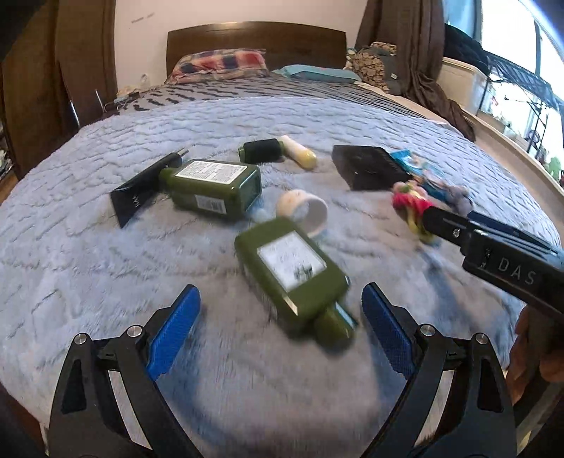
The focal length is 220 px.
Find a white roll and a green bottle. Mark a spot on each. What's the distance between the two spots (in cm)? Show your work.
White roll: pixel (307, 211), depth ≈ 15.0 cm
Green bottle: pixel (293, 271), depth ≈ 10.5 cm
Offset in the image plane ≈ 3.5 cm
Depth offset = 15.0 - 10.5 = 4.5 cm
Total distance = sqrt(offset in the image plane^2 + depth offset^2) = sqrt(3.5^2 + 4.5^2) = 5.7 cm
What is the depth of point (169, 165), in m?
0.204
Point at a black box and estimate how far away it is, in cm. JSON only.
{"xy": [370, 167], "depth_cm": 20.8}
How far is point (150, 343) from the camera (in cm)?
6.1
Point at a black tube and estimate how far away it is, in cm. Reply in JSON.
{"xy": [141, 190], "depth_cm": 16.8}
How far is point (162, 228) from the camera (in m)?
0.155
